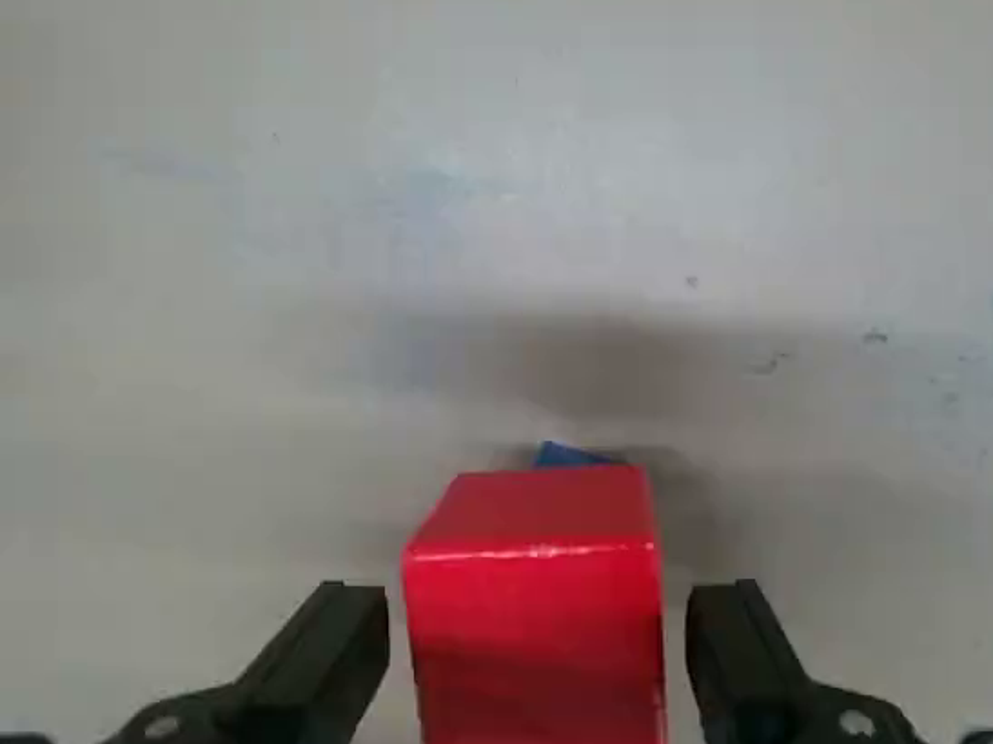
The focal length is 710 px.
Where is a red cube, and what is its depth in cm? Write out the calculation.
Pixel: (530, 567)
Edge pixels: (409, 623), (659, 612)
Apparent size = sqrt((659 - 409)^2 + (623 - 612)^2) = 250 px
Actual size: about 4.6 cm
Distance from the camera = focal length * actual size / apparent size = 710 * 4.6 / 250 = 13.1 cm
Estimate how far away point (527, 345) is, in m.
0.231
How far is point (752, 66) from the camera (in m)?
0.215
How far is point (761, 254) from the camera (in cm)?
22.3
